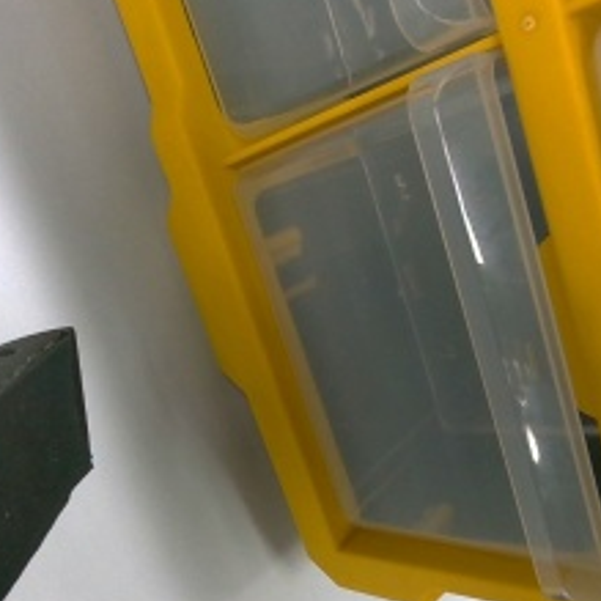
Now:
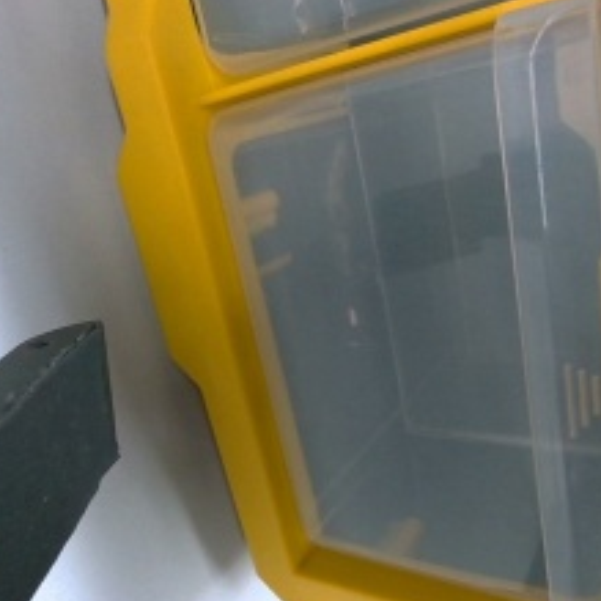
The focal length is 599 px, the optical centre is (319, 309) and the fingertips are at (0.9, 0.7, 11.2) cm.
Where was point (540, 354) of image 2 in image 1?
[486, 346]
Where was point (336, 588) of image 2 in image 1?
[376, 561]
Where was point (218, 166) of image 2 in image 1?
[243, 212]
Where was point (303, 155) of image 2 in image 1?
[313, 195]
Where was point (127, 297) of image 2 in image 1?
[184, 325]
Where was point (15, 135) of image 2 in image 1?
[89, 205]
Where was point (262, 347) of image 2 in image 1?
[293, 356]
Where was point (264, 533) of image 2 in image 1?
[310, 519]
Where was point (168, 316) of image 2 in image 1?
[215, 336]
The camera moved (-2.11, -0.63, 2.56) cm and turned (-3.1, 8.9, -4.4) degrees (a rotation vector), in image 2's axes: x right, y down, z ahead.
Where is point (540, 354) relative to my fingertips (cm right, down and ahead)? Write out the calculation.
Same point in image 1: (486, 346)
Lens distortion: small
With the camera's turn undone = (486, 346) rotated by (3.1, -8.9, 4.4) degrees = (387, 322)
Shift in x = 387 − 540 = -153 px
Pixels from centre = 387 − 319 = 68 px
Depth = (focal length × move right − pixels from centre × move ahead) ÷ shift = (599 × (-2.11) − 68 × 2.56) ÷ (-153) = (-1263.89 − 174.08) ÷ (-153) = -1437.97 ÷ (-153) = 9.4 cm
Right of the camera = (x − centre x) × depth ÷ focal length = (540 − 319) × 9.4 ÷ 599 = 3.5 cm
Down from the camera = (y − centre y) × depth ÷ focal length = (354 − 309) × 9.4 ÷ 599 = 0.7 cm
From the fingertips = (right, down, depth) − fingertips = (3.5, 0.7, 9.4) − (0.9, 0.7, 11.2) = (2.6, 0.0, -1.8) cm
Between the fingers? maybe
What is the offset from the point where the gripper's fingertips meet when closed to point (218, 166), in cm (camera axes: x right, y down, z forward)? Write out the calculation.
Same point in image 1: (243, 212)
Lens distortion: small
With the camera's turn undone = (243, 212) rotated by (3.1, -8.9, 4.4) degrees = (154, 165)
Shift in x = 154 − 218 = -64 px
Pixels from centre = 154 − 319 = -165 px
Depth = (focal length × move right − pixels from centre × move ahead) ÷ shift = (599 × (-2.11) − (-165) × 2.56) ÷ (-64) = (-1263.89 − (-422.4)) ÷ (-64) = -841.49 ÷ (-64) = 13.1 cm
Right of the camera = (x − centre x) × depth ÷ focal length = (218 − 319) × 13.1 ÷ 599 = -2.2 cm
Down from the camera = (y − centre y) × depth ÷ focal length = (166 − 309) × 13.1 ÷ 599 = -3.1 cm
From the fingertips = (right, down, depth) − fingertips = (-2.2, -3.1, 13.1) − (0.9, 0.7, 11.2) = (-3.1, -3.8, 1.9) cm
Between the fingers? no
